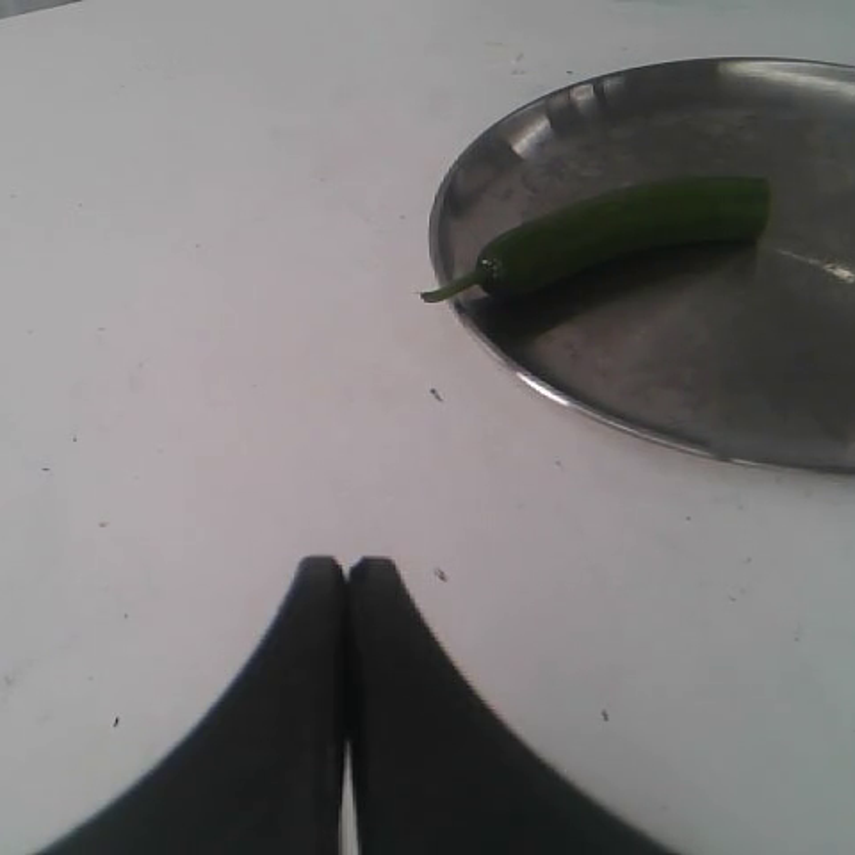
- Sideways move to line up with the vegetable near (624, 221), please. I need it in metres. Answer in JSON. Count left as positive.
- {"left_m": -0.109}
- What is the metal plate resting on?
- The metal plate is resting on a pale, speckled surface.
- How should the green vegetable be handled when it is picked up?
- It should be grasped gently around the middle of its body, avoiding the thin stem and any excessive squeezing.
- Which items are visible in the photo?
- A long green vegetable, a round metal plate, a pale speckled surface and a dark two-fingered gripper are visible.
